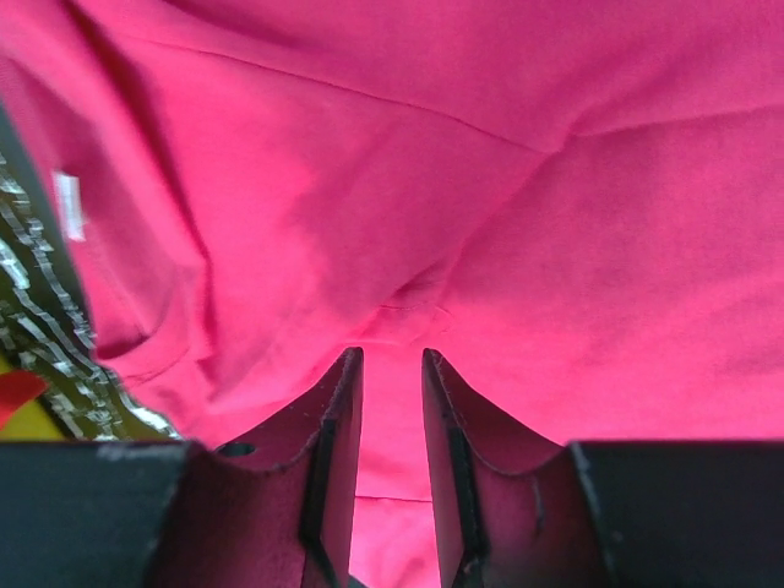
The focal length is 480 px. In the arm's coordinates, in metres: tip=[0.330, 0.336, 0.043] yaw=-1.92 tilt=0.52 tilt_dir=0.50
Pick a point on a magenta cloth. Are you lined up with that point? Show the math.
Magenta cloth: at (532, 190)
Spot straight below the gripper: (423, 315)
Gap right in the picture ≈ 0.032 m
Gap up in the picture ≈ 0.050 m
Picture right, in the arm's axes = (cos(yaw), sin(yaw)) = (cos(-1.92), sin(-1.92)) = (-0.342, -0.940)
Picture up, in the arm's axes = (-sin(yaw), cos(yaw)) = (0.940, -0.342)
Move = gap right · picture right + gap up · picture up = 0.032 · (-0.342, -0.940) + 0.050 · (0.940, -0.342) = (0.036, -0.047) m
Target = tip + move = (0.330, 0.336) + (0.036, -0.047) = (0.366, 0.289) m
Distance to move = √(0.036² + (-0.047)²) = 0.059 m
Lined up (within 0.02 m)? 0.059 ≥ 0.02, so no
